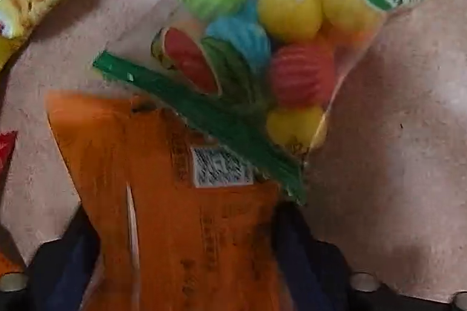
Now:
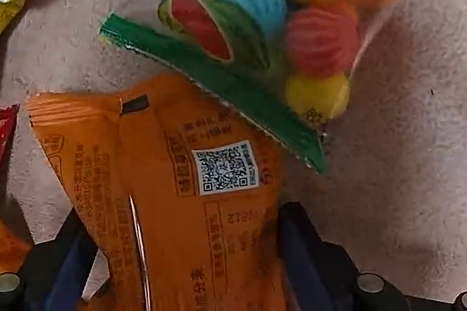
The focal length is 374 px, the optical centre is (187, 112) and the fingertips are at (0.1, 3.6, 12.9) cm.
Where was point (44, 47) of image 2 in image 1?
[44, 78]
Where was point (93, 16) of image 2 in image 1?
[91, 51]
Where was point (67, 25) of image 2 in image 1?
[66, 59]
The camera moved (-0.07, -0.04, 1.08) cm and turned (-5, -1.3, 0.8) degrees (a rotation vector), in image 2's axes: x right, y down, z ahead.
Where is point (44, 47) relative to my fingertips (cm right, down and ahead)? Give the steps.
In image 1: (44, 78)
Lens distortion: too large to triangulate
Depth by eye ≈ 12.6 cm
Right of the camera ≈ -5.1 cm
Down from the camera ≈ -2.3 cm
Offset = (right, down, depth) − fingertips = (-5.1, -2.3, 12.6) − (0.1, 3.6, 12.9) = (-5.2, -5.9, -0.3) cm
Would the fingertips close on that exact spot? no
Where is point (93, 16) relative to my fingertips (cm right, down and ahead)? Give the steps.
In image 1: (91, 51)
Lens distortion: small
Without the rotation = (91, 51) rotated by (5, 1.3, -0.8) degrees = (97, 19)
Disparity in x = 97 − 93 = 4 px, too small to triangulate
Depth by eye ≈ 11.8 cm
Right of the camera ≈ -3.1 cm
Down from the camera ≈ -3.2 cm
Offset = (right, down, depth) − fingertips = (-3.1, -3.2, 11.8) − (0.1, 3.6, 12.9) = (-3.2, -6.8, -1.1) cm
Would the fingertips close on that exact spot? no
